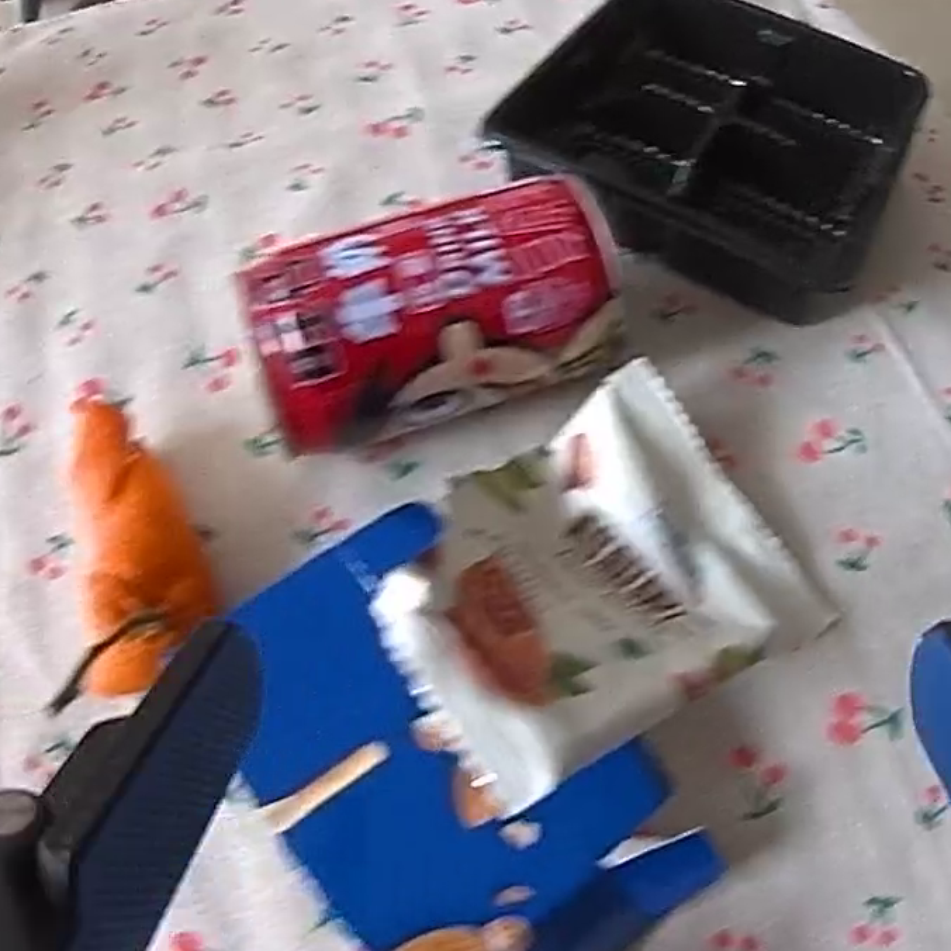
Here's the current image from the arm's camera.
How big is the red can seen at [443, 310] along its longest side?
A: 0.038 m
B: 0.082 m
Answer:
B
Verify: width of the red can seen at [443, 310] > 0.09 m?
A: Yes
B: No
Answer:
B
